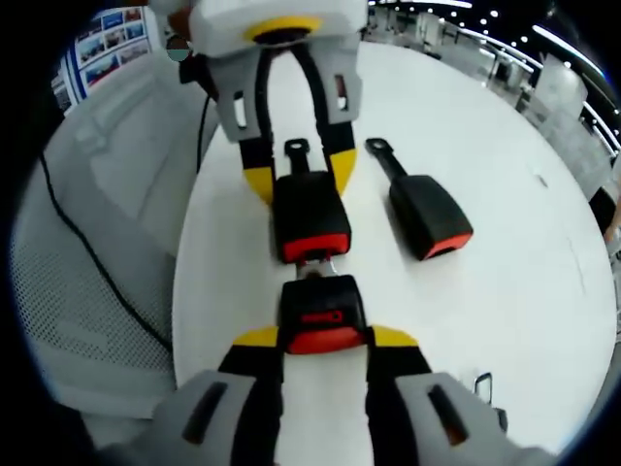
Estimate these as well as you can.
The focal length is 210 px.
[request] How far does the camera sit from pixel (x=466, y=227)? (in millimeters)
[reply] 128 mm.
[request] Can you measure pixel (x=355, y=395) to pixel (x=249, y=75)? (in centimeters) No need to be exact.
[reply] 21 cm.
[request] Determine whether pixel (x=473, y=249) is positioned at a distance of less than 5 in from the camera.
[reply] Nope.
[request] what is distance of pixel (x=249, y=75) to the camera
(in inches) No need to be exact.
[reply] 4 in.
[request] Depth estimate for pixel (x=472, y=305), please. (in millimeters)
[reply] 129 mm.
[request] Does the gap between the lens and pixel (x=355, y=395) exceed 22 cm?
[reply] Nope.
